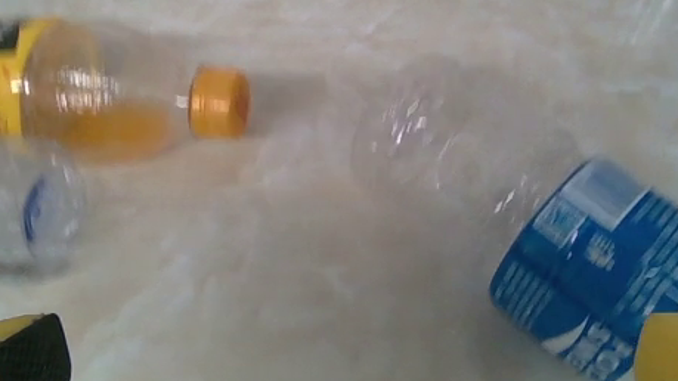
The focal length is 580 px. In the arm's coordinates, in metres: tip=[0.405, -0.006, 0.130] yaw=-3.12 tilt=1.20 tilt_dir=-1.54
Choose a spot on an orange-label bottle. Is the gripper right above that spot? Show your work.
Orange-label bottle: at (25, 80)
Where the gripper would land: below the picture
Offset right in the picture ≈ -0.126 m
Offset up in the picture ≈ 0.128 m
Picture right, in the arm's axes = (cos(yaw), sin(yaw)) = (cos(-3.12), sin(-3.12)) = (-1.000, -0.022)
Picture up, in the arm's axes = (-sin(yaw), cos(yaw)) = (0.022, -1.000)
Move = offset right × picture right + offset up × picture up = -0.126 × (-1.000, -0.022) + 0.128 × (0.022, -1.000) = (0.129, -0.125) m
Goal = tip + move = (0.405, -0.006) + (0.129, -0.125) = (0.534, -0.131) m
Length of the move = √(0.129² + (-0.125)²) = 0.180 m
Lined up (within 0.02 m)? 0.180 ≥ 0.02, so no
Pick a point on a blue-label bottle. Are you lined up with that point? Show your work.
Blue-label bottle: at (607, 268)
Where the gripper would land: below the picture
Offset right in the picture ≈ 0.073 m
Offset up in the picture ≈ 0.045 m
Picture right, in the arm's axes = (cos(yaw), sin(yaw)) = (cos(-3.12), sin(-3.12)) = (-1.000, -0.022)
Picture up, in the arm's axes = (-sin(yaw), cos(yaw)) = (0.022, -1.000)
Move = offset right × picture right + offset up × picture up = 0.073 × (-1.000, -0.022) + 0.045 × (0.022, -1.000) = (-0.072, -0.047) m
Goal = tip + move = (0.405, -0.006) + (-0.072, -0.047) = (0.333, -0.053) m
Length of the move = √((-0.072)² + (-0.047)²) = 0.086 m
Lined up (within 0.02 m)? 0.086 ≥ 0.02, so no
